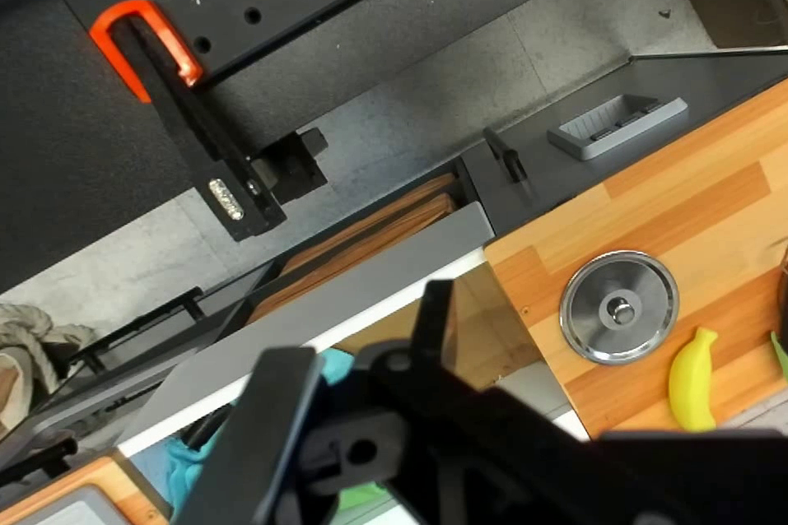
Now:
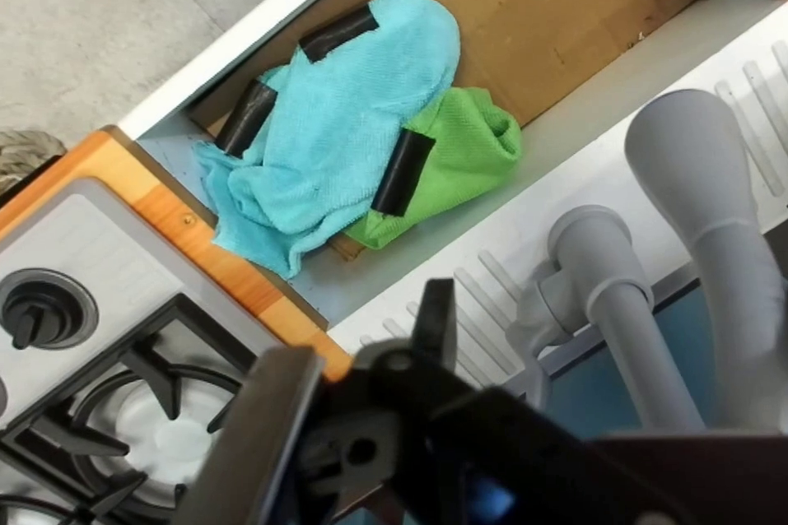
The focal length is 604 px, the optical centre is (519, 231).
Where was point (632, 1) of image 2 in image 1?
[495, 355]
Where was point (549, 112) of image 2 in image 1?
hidden
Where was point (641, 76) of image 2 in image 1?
hidden
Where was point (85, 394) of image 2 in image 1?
out of view
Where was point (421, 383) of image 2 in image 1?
on the gripper
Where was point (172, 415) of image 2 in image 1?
out of view
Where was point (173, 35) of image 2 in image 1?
[167, 247]
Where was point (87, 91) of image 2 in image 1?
[84, 281]
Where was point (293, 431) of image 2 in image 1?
on the gripper
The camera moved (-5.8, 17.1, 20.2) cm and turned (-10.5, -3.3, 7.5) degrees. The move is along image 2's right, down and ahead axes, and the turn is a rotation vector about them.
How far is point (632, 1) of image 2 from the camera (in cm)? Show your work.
Same point in image 1: (495, 355)
Lens distortion: small
Without the rotation = (495, 355) rotated by (10.5, 3.3, -7.5) degrees = (539, 243)
Shift in y = 243 - 1 = 242 px
Pixels from centre = 243 - 231 = 12 px
Depth = (focal length * move down - pixels from centre * move ahead) / shift = (604 * 17.1 - 12 * 20.2) / 242 = (10328.4 - 242.4) / 242 = 10086 / 242 = 41.7 cm
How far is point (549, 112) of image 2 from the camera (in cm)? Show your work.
Same point in image 1: hidden, so can't triangulate
Depth by eye ≈ 43.3 cm
